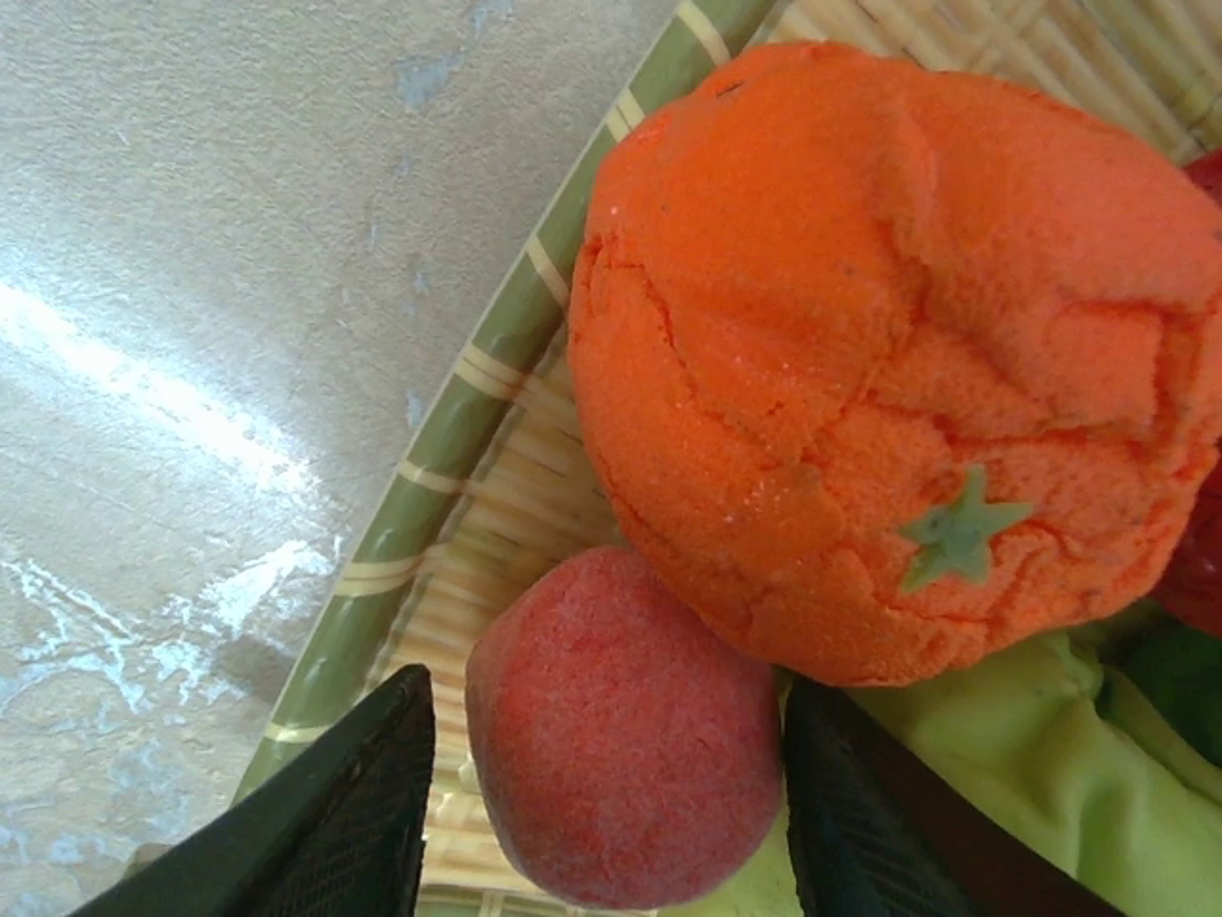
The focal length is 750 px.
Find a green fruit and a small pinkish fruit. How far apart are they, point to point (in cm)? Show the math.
Green fruit: pixel (1012, 765), depth ≈ 8.3 cm
Small pinkish fruit: pixel (623, 736), depth ≈ 8.0 cm
Gap across the image ≈ 4.3 cm
Depth gap = 8.3 - 8.0 = 0.3 cm
Total distance = sqrt(gap across the image^2 + depth gap^2) = sqrt(4.3^2 + 0.3^2) = 4.3 cm
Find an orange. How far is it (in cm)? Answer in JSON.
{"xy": [898, 363], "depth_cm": 5.1}
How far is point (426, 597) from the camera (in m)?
0.105
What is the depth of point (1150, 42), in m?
0.095
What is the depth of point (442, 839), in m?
0.118
